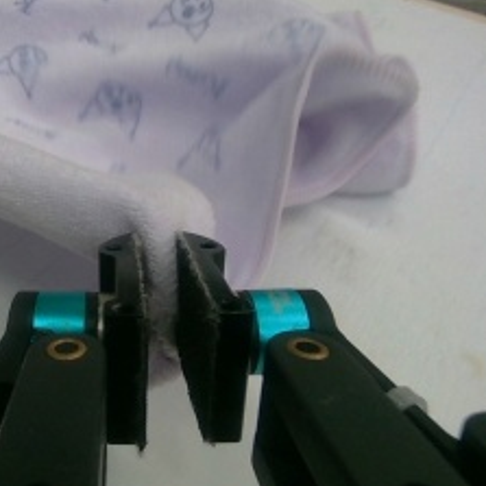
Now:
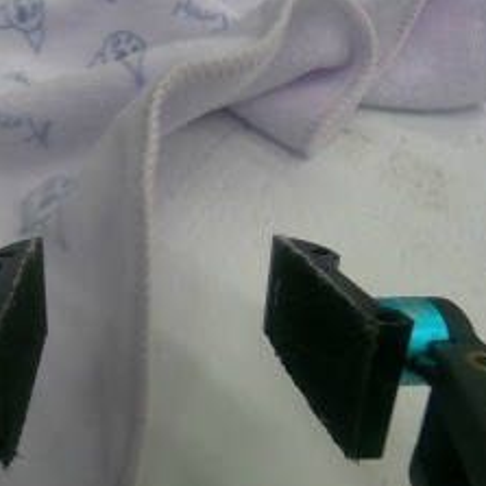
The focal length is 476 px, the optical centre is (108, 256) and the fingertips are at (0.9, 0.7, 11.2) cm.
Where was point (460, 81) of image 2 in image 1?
[373, 171]
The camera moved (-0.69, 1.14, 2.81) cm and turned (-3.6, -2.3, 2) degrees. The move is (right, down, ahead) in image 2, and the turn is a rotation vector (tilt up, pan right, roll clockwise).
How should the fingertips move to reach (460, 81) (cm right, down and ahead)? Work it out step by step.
Match in image 1: (373, 171)
Lens distortion: small
Without the rotation = (373, 171) rotated by (3.6, 2.3, -2) degrees = (399, 127)
Shift in x = 399 - 460 = -61 px
Pixels from centre = 399 - 108 = 291 px
Depth = (focal length × move right - pixels from centre × move ahead) / shift = (476 × (-0.69) - 291 × 2.81) / (-61) = (-328.44 - 817.71) / (-61) = -1146.15 / (-61) = 18.8 cm
Right of the camera ≈ 14.1 cm
Down from the camera ≈ -7.0 cm
Offset = (right, down, depth) - fingertips = (14.1, -7.0, 18.8) - (0.9, 0.7, 11.2) = (13.2, -7.7, 7.6) cm
Would closing now pinch that exact spot? no
